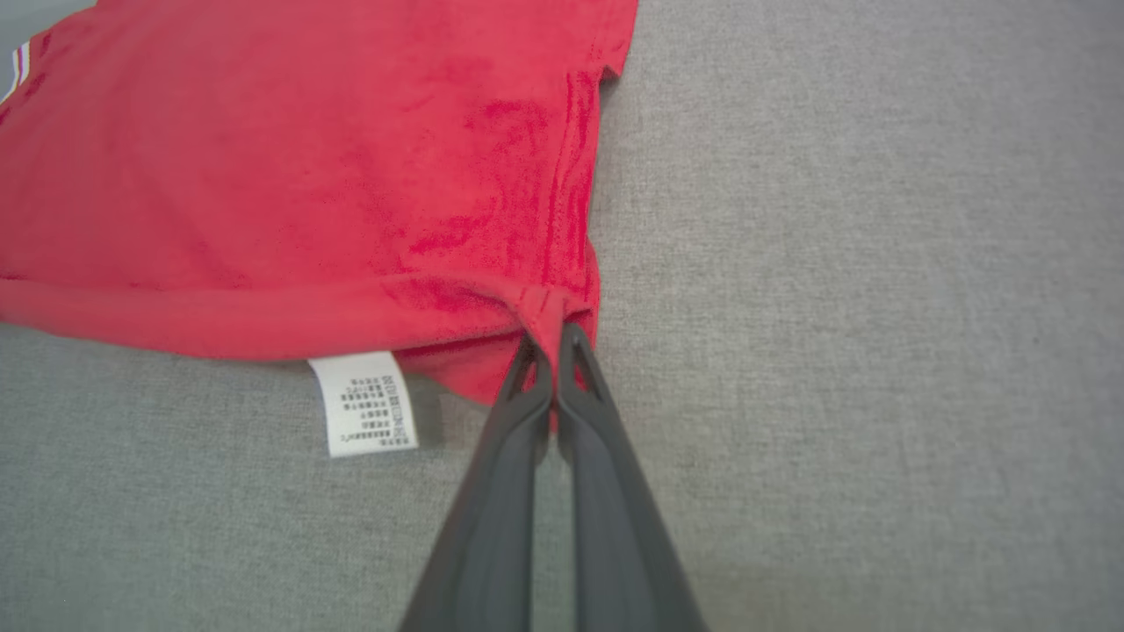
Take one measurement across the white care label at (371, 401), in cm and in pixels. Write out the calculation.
Physical size ≈ 2.4 cm
Edges: (325, 410), (407, 395)
Size in the image = √((407 - 325)² + (410 - 395)²) = 83 px
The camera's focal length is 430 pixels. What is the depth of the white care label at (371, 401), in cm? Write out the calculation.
Depth = focal length × physical size / size in the image = 430 × 2.4 / 83 = 12.4 cm
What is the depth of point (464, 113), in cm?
19.0
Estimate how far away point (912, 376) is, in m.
0.13
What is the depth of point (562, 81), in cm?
18.9
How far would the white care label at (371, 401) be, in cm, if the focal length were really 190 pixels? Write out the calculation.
Depth = focal length × physical size / size in the image = 190 × 2.4 / 83 = 5.5 cm
